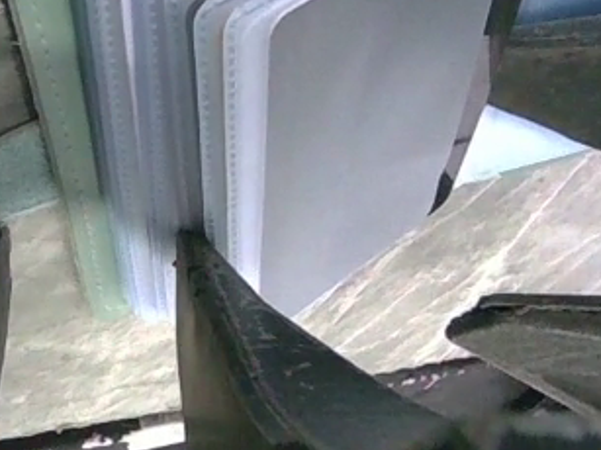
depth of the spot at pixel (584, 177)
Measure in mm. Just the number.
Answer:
296
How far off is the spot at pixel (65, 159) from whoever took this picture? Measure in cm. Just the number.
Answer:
13.3
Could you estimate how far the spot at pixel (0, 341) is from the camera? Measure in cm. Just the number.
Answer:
13.6
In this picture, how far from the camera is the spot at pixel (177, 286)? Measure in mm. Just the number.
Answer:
141
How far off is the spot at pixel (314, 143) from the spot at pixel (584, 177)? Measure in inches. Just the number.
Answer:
7.3
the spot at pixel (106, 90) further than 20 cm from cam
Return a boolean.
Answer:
False
